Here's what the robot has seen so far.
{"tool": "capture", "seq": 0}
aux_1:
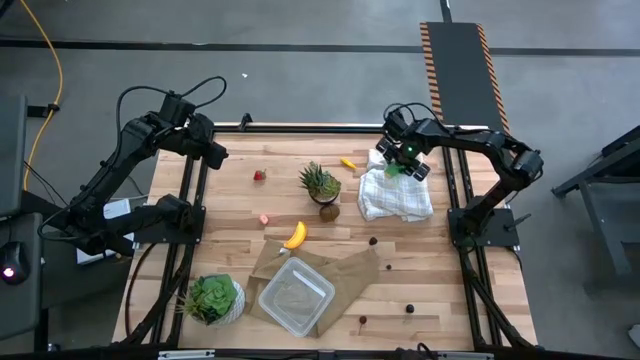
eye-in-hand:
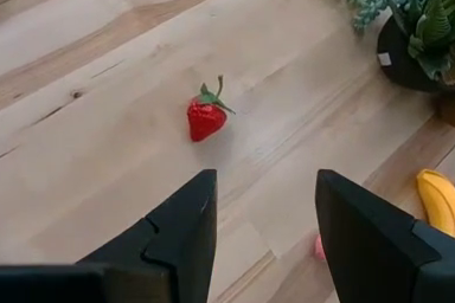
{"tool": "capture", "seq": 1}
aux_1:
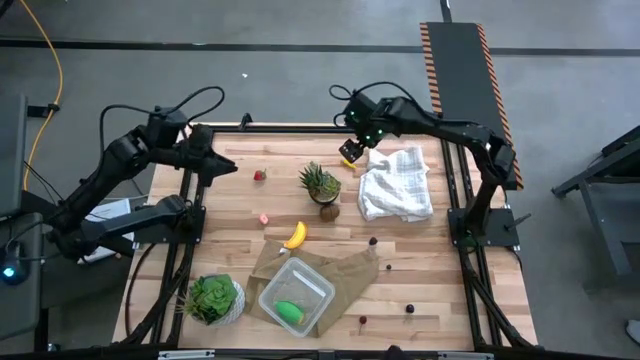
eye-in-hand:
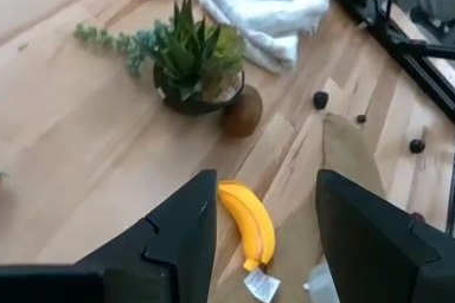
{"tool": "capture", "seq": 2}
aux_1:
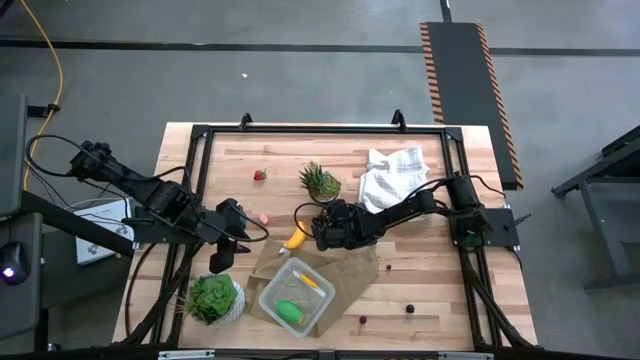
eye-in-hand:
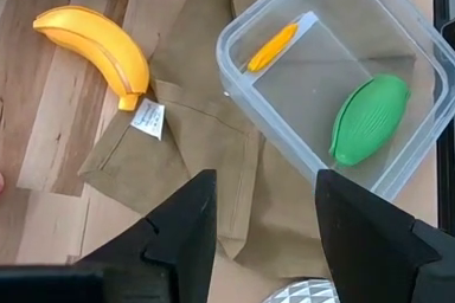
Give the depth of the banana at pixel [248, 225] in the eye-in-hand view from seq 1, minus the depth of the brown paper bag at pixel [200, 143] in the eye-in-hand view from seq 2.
4.5 inches.
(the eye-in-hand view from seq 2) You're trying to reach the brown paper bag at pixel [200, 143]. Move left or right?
Left.
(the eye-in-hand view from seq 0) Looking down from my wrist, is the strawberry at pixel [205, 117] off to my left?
Yes.
